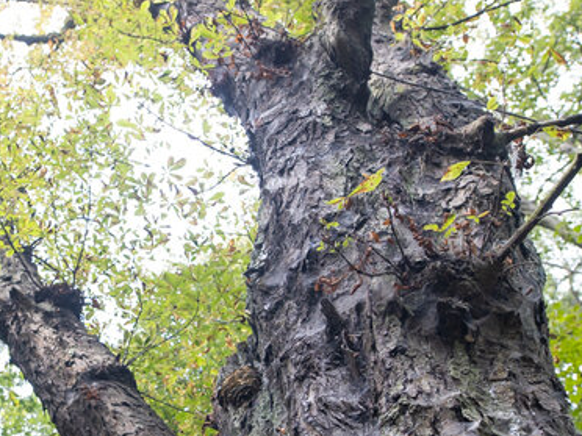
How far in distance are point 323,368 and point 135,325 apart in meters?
2.91

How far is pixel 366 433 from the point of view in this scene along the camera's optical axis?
178 centimetres

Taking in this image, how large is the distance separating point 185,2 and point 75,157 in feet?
4.87

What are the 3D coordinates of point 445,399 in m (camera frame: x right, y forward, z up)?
(0.43, 1.78, -0.54)

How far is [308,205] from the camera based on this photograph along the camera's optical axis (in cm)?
263

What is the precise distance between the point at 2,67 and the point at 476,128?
4.56m

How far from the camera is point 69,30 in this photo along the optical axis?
7694mm

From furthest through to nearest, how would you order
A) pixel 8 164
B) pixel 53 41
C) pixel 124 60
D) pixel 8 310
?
pixel 53 41 → pixel 124 60 → pixel 8 164 → pixel 8 310

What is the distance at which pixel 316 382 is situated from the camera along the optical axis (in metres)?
2.02

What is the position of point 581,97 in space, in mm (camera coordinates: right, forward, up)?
(3896, 9724, 1581)

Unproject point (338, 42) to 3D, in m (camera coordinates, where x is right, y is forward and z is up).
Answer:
(0.18, 3.02, 0.80)

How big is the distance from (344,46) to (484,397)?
1.82m

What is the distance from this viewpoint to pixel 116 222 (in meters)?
4.75

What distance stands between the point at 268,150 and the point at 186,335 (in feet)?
7.58

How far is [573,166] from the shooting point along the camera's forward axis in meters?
1.44

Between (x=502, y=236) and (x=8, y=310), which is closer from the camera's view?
(x=502, y=236)

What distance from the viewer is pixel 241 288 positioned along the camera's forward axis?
4.96 metres

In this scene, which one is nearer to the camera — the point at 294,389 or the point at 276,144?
the point at 294,389

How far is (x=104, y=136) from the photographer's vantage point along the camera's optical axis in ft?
16.4

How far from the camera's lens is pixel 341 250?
236 cm

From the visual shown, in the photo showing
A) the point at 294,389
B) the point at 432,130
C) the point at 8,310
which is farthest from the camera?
the point at 8,310

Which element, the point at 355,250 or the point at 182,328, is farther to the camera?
the point at 182,328

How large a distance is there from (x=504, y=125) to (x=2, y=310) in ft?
9.58
